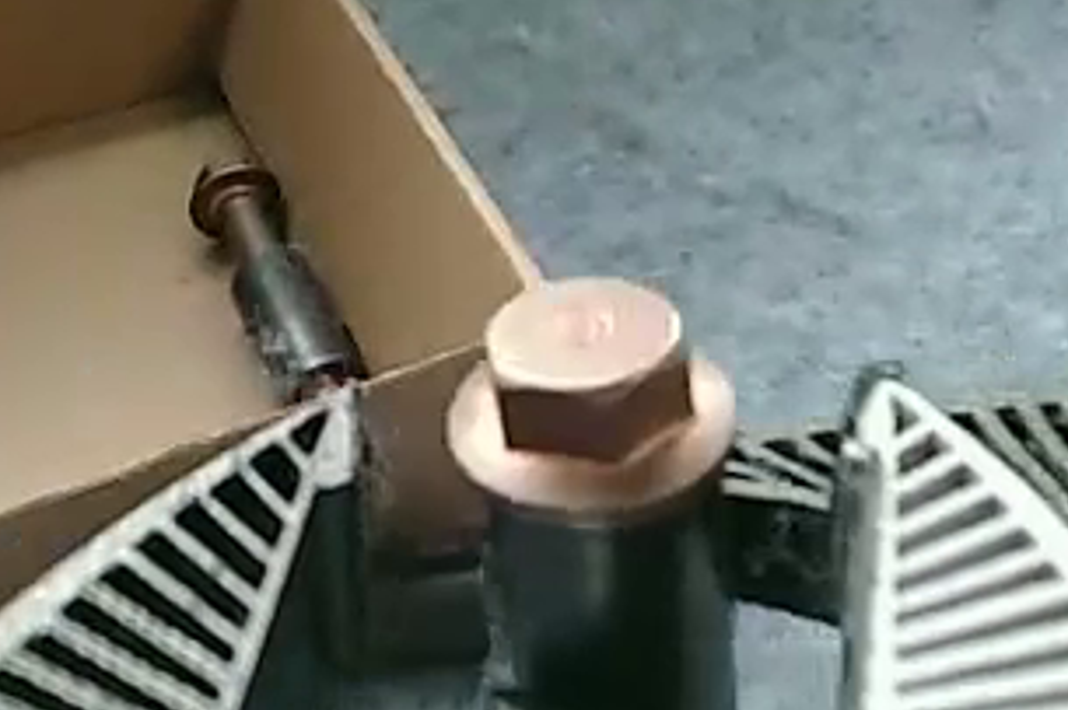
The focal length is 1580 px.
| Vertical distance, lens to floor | 9.7 inches |
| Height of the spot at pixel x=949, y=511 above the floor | 6.4 inches |
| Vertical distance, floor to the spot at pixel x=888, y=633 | 6.5 inches |
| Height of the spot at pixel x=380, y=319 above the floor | 0.6 inches |
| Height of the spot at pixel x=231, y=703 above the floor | 6.3 inches |
